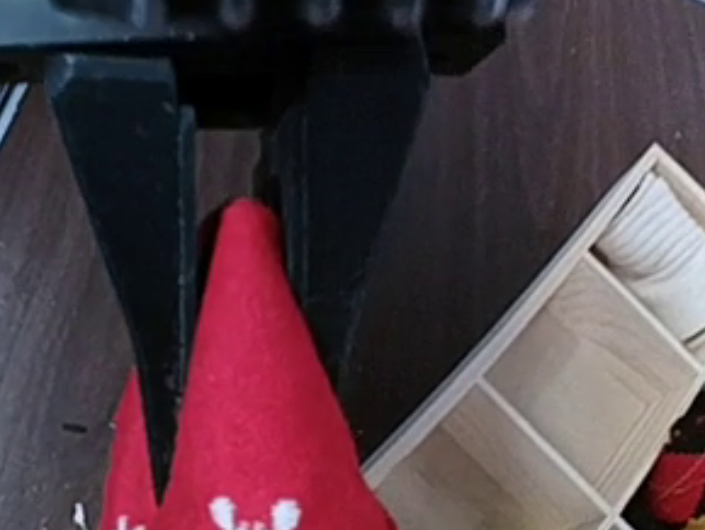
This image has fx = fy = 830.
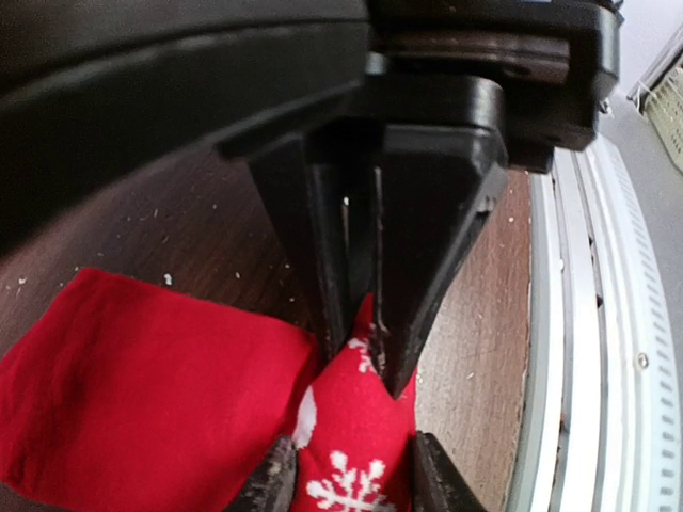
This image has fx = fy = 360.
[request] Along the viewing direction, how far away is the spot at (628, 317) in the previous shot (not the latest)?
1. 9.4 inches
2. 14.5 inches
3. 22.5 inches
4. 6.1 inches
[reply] 2
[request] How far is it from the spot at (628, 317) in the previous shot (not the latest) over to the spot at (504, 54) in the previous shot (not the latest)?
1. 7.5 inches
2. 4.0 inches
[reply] 1
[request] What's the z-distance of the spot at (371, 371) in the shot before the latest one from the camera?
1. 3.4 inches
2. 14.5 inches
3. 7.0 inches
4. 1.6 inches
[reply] 2
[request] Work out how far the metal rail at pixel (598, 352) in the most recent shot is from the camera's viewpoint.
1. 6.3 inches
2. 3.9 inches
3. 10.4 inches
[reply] 1
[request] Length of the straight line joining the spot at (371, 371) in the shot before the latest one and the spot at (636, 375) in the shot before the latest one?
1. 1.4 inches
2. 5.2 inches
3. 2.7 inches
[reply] 2
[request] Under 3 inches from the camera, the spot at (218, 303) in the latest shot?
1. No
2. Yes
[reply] 1
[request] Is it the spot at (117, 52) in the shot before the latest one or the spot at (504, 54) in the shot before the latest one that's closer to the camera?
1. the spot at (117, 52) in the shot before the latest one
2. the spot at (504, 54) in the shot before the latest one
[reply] 1
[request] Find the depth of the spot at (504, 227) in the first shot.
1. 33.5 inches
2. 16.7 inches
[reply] 2
